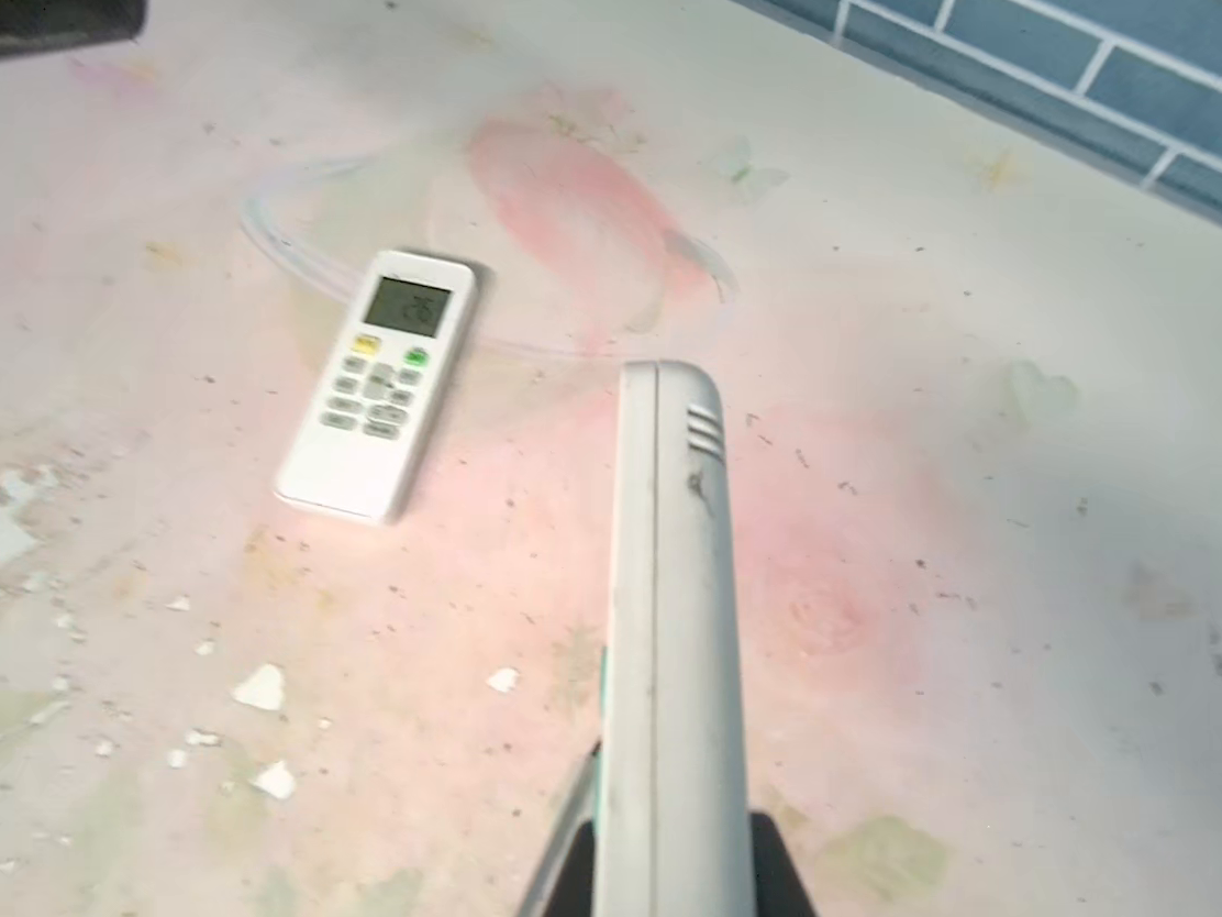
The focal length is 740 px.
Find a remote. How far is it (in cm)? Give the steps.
Pixel: (357, 443)
Edges: (329, 514), (428, 256)
Apparent size = sqrt((428 - 329)^2 + (514 - 256)^2) = 276 px
Real size: about 13.1 cm
Distance from the camera = focal length * real size / apparent size = 740 * 13.1 / 276 = 35.1 cm
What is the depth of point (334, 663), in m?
0.318
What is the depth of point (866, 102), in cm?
45.5
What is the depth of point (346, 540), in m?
0.340
